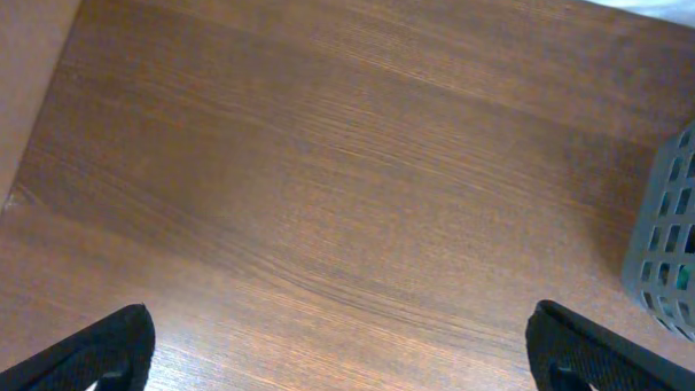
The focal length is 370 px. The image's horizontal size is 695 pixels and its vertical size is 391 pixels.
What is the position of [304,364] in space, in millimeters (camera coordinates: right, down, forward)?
(-47, 185, 410)

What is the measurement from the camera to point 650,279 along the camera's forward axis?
13.45 inches

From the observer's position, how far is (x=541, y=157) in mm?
415

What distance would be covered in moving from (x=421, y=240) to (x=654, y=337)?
0.874ft

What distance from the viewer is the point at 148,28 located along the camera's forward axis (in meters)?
0.454

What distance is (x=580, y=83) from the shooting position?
420mm

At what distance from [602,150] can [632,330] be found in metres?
0.197

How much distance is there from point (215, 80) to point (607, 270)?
494 millimetres

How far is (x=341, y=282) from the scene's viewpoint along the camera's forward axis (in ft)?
1.363

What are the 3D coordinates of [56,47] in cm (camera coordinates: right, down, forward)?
(-36.0, -18.3, 45.5)

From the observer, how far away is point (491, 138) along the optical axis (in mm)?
420

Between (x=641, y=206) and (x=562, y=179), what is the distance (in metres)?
0.085

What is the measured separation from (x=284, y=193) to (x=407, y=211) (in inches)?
5.54

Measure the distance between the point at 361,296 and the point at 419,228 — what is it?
9.8cm

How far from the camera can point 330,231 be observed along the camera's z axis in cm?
42.1

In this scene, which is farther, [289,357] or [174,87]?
[174,87]

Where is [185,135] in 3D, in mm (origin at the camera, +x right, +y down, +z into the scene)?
(-192, -71, 439)

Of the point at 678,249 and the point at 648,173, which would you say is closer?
the point at 678,249

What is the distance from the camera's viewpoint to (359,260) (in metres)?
0.416

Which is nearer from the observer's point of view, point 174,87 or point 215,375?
point 215,375

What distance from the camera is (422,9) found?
437 millimetres
